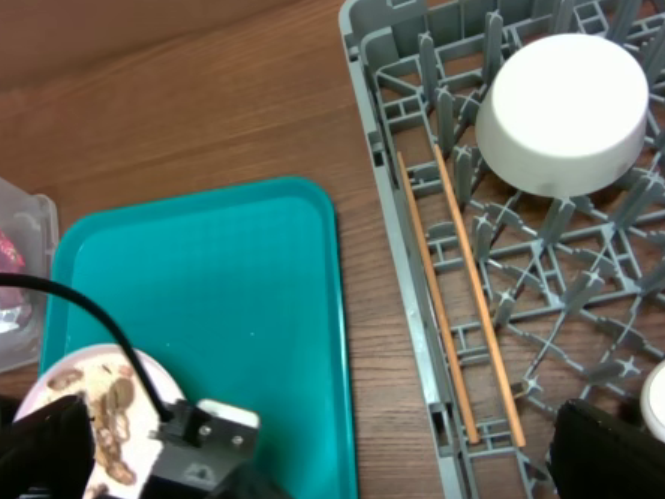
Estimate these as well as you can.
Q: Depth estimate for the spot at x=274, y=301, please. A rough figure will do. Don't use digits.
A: forty-four centimetres
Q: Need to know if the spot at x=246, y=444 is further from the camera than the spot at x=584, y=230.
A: no
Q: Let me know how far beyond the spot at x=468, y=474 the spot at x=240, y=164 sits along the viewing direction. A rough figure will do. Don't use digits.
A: seventeen centimetres
